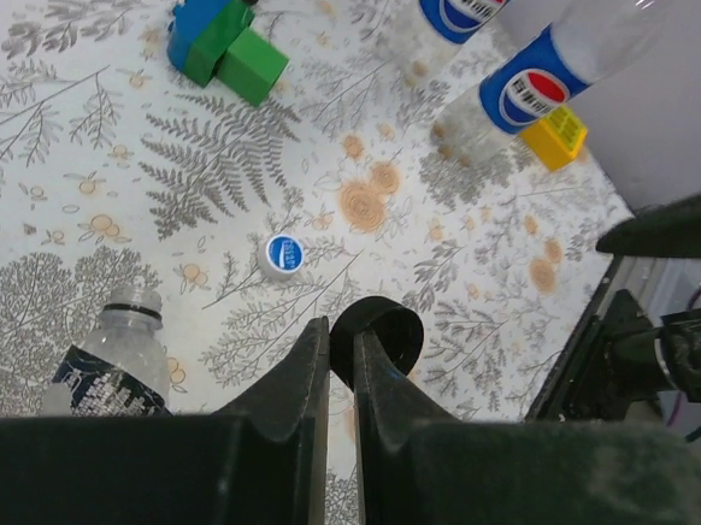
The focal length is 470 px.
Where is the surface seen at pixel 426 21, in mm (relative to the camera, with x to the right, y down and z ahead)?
(66, -208, 411)

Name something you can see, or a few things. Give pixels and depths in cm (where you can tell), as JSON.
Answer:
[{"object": "green-and-blue toy block", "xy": [222, 48], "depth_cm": 33.1}, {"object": "blue-and-white cap", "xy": [286, 254], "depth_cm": 32.5}, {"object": "black bottle cap", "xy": [381, 335]}]

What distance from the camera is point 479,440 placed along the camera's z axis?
33mm

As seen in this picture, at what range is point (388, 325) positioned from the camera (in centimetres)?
14.1

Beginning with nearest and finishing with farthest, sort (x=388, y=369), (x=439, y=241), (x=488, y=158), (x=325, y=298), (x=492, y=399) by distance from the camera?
1. (x=388, y=369)
2. (x=325, y=298)
3. (x=492, y=399)
4. (x=439, y=241)
5. (x=488, y=158)

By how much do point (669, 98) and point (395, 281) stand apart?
0.46m

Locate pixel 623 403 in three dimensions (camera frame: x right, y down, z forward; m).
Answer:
(0.283, 0.147, 0.482)

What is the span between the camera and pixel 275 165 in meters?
0.36

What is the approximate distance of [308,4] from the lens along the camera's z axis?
17.21 inches

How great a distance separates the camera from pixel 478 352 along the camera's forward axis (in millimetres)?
410

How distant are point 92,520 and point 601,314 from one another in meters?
0.57

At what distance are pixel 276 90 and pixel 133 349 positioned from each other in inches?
9.63

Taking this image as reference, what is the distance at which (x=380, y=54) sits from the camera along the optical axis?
46.7cm

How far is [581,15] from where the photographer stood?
336 millimetres

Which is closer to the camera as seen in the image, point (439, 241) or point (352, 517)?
point (352, 517)

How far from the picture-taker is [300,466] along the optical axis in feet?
0.23

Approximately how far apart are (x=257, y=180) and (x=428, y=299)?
0.17m

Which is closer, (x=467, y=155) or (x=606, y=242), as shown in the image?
(x=606, y=242)
